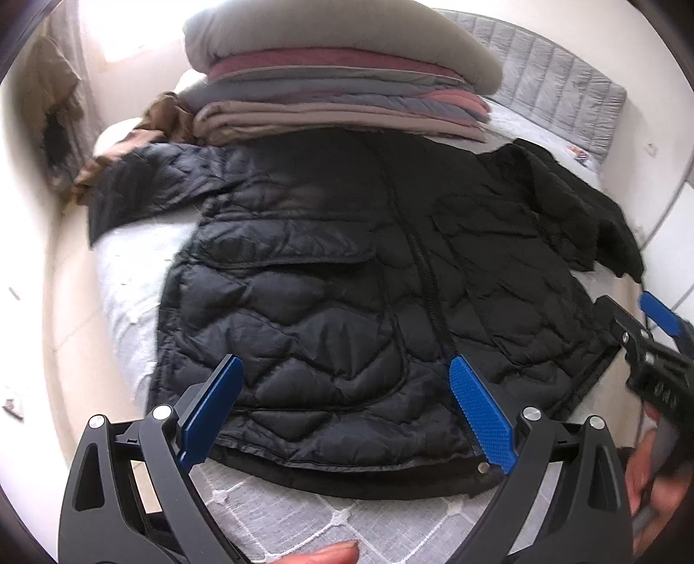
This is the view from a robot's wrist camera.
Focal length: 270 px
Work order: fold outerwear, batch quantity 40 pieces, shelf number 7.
Q: How far is the black quilted puffer jacket @ column 347, row 269 from me, looking through this camera? Reply in plain English.
A: Roughly 29 cm from the viewpoint.
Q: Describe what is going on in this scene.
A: A black puffer jacket is spread out on a bed with its sleeves out to the sides, in front of a stack of folded bedding. A gripper with blue pads reaches in from the bottom, and part of another gripper and a hand show at the right edge.
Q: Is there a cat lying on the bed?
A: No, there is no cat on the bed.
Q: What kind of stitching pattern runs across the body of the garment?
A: Wavy, zigzag-like quilting
Q: how far between the black quilted puffer jacket @ column 347, row 269 and the point at column 242, row 127
Reply in plain English.
A: The distance is about 52 cm.
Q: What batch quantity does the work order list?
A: 40 pieces
Q: From where this photo was taken, how far away is the point at column 373, row 353? Reply in plain English.
A: I'd estimate 24 cm.
